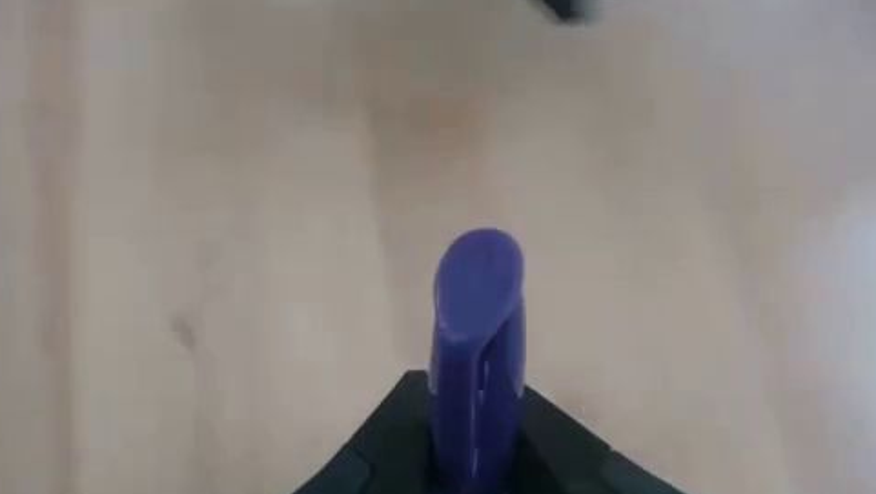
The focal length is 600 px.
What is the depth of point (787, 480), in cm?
21.5
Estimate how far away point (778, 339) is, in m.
0.235
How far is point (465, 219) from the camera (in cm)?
21.3
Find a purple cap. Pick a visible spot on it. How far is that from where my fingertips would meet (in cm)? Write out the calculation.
Where the fingertips would meet: at (466, 410), depth ≈ 10.9 cm
Purple cap: at (476, 361), depth ≈ 7.2 cm
Ahead = object depth − fingertip depth = 7.2 − 10.9 = -3.7 cm
Right of the fingertips ≈ -0.2 cm
Down from the fingertips ≈ -1.2 cm
Straight-line distance = √(ahead² + right² + down²) = √((-3.7)² + (-0.2)² + (-1.2)²) = 3.9 cm
